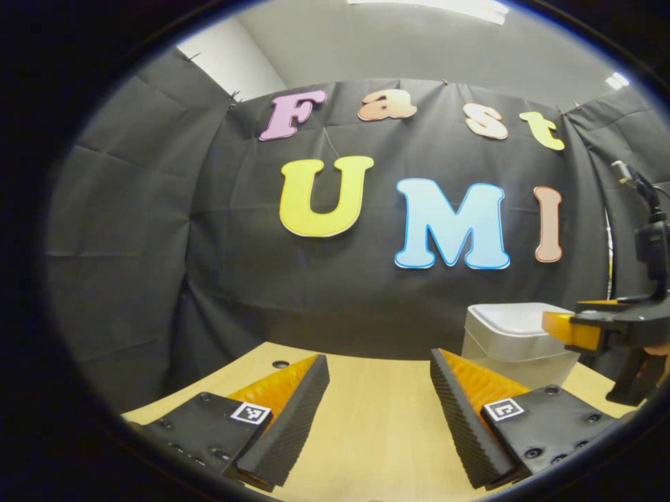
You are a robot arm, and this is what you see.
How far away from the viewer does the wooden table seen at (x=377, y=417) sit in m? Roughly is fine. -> 0.38m
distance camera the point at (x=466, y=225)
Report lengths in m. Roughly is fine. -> 0.64m
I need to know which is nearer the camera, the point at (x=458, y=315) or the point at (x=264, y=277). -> the point at (x=458, y=315)
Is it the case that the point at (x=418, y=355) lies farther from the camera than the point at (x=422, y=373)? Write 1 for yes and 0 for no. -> 1
